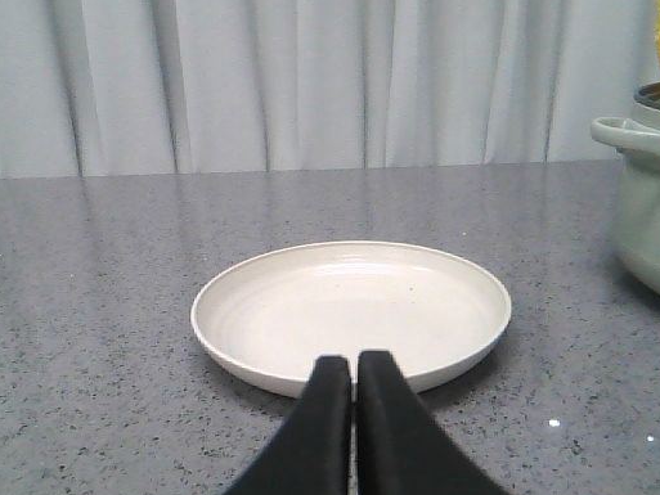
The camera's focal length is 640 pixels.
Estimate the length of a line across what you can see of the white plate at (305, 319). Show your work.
Physical size ~ 18.8 cm
Endpoints: (193, 325), (510, 309)
Size in the image = sqrt((510 - 193)**2 + (325 - 309)**2) = 317 px
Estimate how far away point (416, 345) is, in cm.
38.5
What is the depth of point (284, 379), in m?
0.317
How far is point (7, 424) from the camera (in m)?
0.334
